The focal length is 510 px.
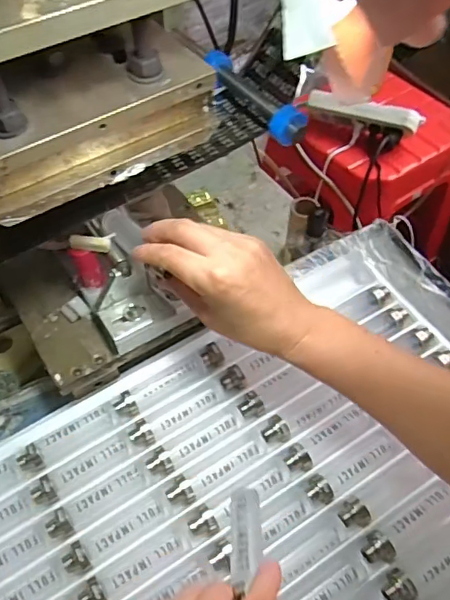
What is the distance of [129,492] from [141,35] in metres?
0.309

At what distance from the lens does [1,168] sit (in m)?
0.294

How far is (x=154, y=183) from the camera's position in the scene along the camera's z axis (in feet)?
1.248

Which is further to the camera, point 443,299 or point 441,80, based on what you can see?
point 441,80

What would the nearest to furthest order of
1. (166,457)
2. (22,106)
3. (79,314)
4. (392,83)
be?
(22,106) < (166,457) < (79,314) < (392,83)

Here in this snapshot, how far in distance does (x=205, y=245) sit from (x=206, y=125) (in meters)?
0.088

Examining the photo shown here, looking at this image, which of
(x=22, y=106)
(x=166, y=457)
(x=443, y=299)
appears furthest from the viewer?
(x=443, y=299)

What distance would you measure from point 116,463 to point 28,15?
11.65 inches

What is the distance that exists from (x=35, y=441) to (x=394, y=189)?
0.786 meters

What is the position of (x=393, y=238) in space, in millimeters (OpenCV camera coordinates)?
(177, -64, 561)

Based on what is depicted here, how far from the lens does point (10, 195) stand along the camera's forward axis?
0.321m

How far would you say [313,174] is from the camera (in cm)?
97.5

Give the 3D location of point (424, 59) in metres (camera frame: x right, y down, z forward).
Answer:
(0.562, -0.680, 1.544)

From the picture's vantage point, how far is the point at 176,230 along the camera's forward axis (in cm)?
34.5

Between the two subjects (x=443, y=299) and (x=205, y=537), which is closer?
(x=205, y=537)

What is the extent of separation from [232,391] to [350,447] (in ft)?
0.338

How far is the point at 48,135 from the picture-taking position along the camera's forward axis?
30.5cm

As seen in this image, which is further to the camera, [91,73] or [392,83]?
[392,83]

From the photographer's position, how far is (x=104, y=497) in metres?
0.365

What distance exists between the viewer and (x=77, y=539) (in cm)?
35.0

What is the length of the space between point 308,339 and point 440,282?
244 mm

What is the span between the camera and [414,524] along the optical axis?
36.6 cm

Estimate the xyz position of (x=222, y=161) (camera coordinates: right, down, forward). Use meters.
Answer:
(-0.005, -0.190, 0.723)
